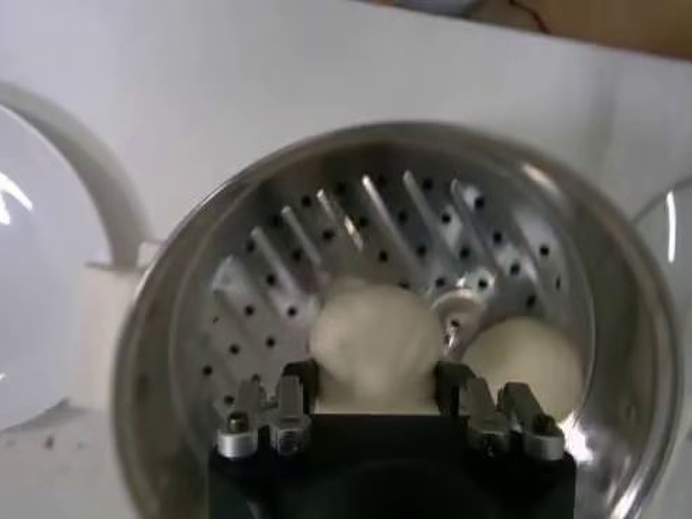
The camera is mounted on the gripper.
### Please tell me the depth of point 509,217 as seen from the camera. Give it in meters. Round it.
0.28 meters

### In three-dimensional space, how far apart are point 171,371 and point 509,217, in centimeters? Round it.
23 centimeters

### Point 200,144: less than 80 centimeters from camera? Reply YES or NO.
YES

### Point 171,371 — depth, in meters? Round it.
0.28 meters

